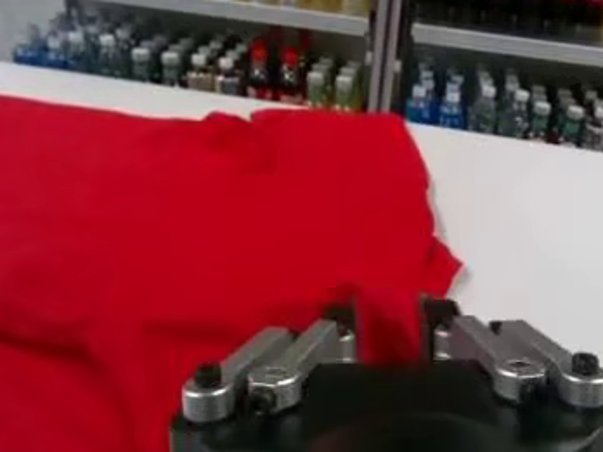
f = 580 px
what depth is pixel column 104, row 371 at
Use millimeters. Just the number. 278
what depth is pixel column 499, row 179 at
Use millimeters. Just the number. 464
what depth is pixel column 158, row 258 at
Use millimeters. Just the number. 353
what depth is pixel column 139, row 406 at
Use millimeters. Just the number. 255
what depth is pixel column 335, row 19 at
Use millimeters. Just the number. 1300
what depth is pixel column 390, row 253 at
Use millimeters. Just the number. 360
